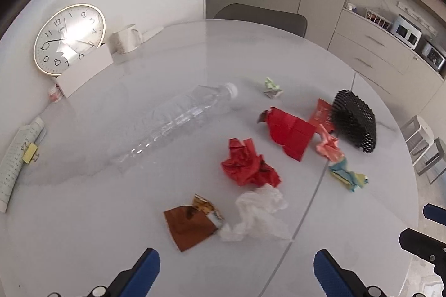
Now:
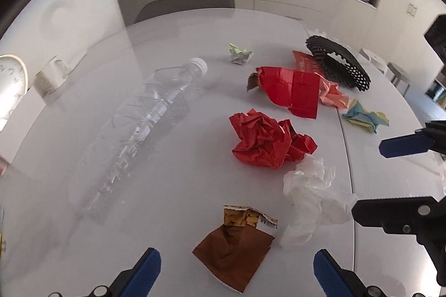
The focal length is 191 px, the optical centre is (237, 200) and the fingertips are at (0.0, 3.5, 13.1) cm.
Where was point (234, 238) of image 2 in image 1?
[192, 216]
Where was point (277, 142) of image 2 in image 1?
[245, 167]
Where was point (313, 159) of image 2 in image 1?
[269, 188]
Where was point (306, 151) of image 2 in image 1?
[268, 182]
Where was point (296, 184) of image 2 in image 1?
[244, 200]
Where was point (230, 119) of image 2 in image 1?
[229, 141]
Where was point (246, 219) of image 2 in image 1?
[203, 208]
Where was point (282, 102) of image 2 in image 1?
[278, 140]
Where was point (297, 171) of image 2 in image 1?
[252, 192]
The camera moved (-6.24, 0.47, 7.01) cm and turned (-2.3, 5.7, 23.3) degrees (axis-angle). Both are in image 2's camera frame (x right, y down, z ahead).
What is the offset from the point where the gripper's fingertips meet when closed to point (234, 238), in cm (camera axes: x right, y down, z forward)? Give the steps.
In image 1: (192, 216)
Lens distortion: small
With the camera's turn undone = (192, 216) rotated by (2.3, -5.7, -23.3) degrees = (181, 230)
Shift in x = 181 − 234 = -53 px
Pixels from centre = 181 − 237 = -56 px
Depth = (focal length × move right − pixels from centre × move ahead) ÷ shift = (191 × (-6.24) − (-56) × 7.01) ÷ (-53) = (-1191.84 − (-392.56)) ÷ (-53) = -799.28 ÷ (-53) = 15.1 cm
Right of the camera = (x − centre x) × depth ÷ focal length = (234 − 237) × 15.1 ÷ 191 = -0.2 cm
Down from the camera = (y − centre y) × depth ÷ focal length = (238 − 200) × 15.1 ÷ 191 = 3.0 cm
From the fingertips = (right, down, depth) − fingertips = (-0.2, 3.0, 15.1) − (0.0, 3.5, 13.1) = (-0.2, -0.5, 2.0) cm
Would closing now pinch that exact spot? no
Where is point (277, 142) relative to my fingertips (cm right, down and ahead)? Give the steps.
In image 1: (245, 167)
Lens distortion: small
With the camera's turn undone = (245, 167) rotated by (2.3, -5.7, -23.3) degrees = (211, 162)
Shift in x = 211 − 277 = -66 px
Pixels from centre = 211 − 237 = -26 px
Depth = (focal length × move right − pixels from centre × move ahead) ÷ shift = (191 × (-6.24) − (-26) × 7.01) ÷ (-66) = (-1191.84 − (-182.26)) ÷ (-66) = -1009.58 ÷ (-66) = 15.3 cm
Right of the camera ≈ 3.3 cm
Down from the camera ≈ -4.9 cm
From the fingertips = (right, down, depth) − fingertips = (3.3, -4.9, 15.3) − (0.0, 3.5, 13.1) = (3.3, -8.4, 2.2) cm
Would closing now pinch that exact spot? no
